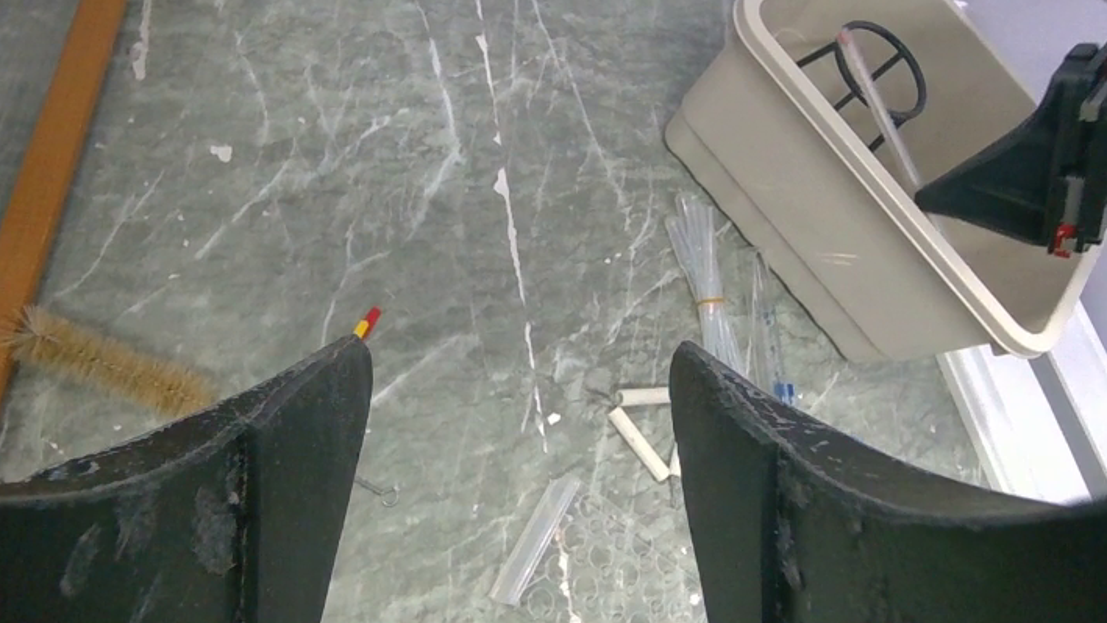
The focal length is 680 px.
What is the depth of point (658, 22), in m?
0.590
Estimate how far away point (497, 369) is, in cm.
42.2
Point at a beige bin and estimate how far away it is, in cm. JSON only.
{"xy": [914, 288], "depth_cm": 43.1}
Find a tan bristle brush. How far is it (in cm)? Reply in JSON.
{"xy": [53, 345], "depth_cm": 31.8}
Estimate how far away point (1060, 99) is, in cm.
33.7
